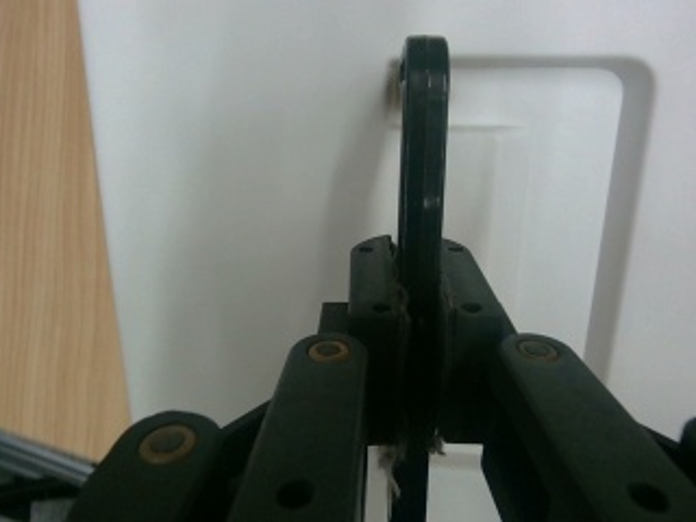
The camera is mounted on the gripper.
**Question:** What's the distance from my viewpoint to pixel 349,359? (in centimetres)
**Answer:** Maybe 7.4 centimetres.

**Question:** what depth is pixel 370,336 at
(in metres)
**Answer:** About 0.081 metres.

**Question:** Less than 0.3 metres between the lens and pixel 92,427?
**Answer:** No.

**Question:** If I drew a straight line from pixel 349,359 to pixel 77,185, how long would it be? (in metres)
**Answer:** About 0.353 metres.

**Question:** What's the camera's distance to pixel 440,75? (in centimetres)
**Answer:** Roughly 8.0 centimetres.

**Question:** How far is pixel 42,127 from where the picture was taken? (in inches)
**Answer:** I'd estimate 13.9 inches.

